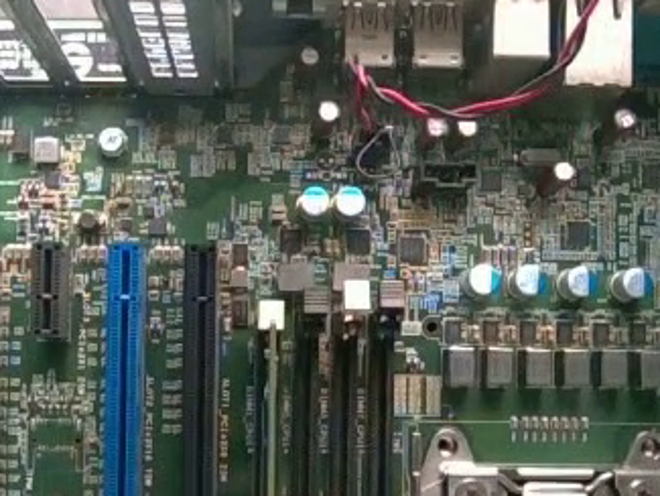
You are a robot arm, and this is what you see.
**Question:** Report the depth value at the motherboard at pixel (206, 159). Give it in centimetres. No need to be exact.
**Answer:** 23 cm

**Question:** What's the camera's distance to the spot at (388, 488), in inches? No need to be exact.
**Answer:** 8 in

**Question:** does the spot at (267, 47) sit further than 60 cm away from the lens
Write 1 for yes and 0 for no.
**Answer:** 0

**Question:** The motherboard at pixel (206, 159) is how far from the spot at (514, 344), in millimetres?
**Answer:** 100 mm

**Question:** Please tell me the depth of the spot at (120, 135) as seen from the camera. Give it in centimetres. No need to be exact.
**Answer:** 22 cm

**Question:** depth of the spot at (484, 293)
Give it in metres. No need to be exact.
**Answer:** 0.22 m

